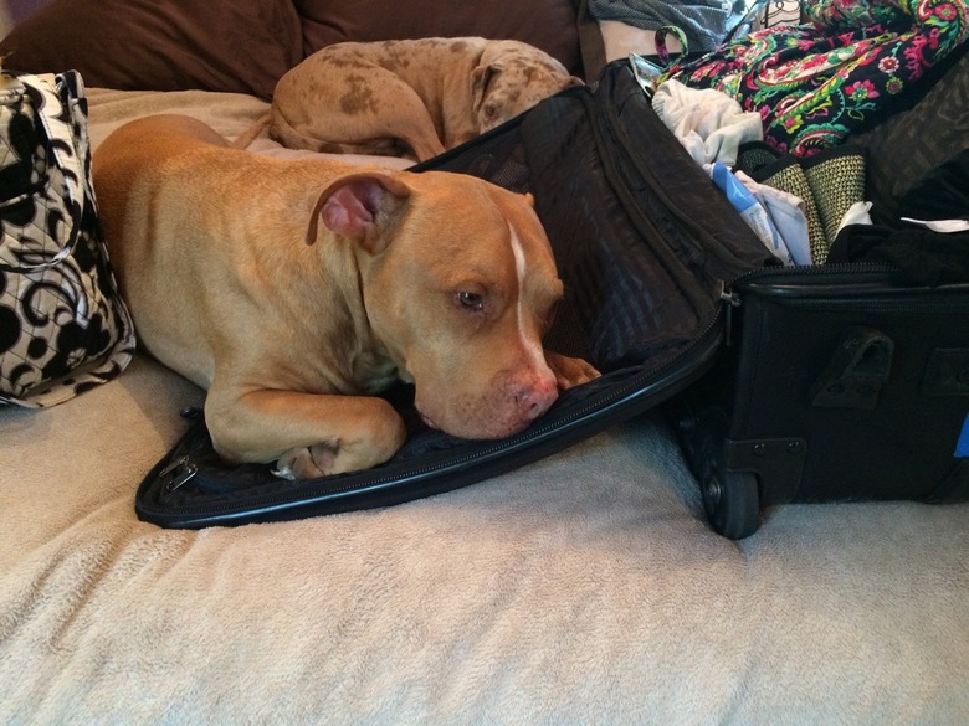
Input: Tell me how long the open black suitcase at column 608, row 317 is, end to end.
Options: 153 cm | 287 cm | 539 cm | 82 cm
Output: 82 cm
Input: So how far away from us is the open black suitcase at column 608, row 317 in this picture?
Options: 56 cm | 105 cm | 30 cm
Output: 105 cm
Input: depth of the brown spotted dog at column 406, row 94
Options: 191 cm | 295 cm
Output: 191 cm
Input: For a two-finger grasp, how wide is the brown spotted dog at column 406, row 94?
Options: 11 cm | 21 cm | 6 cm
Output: 21 cm
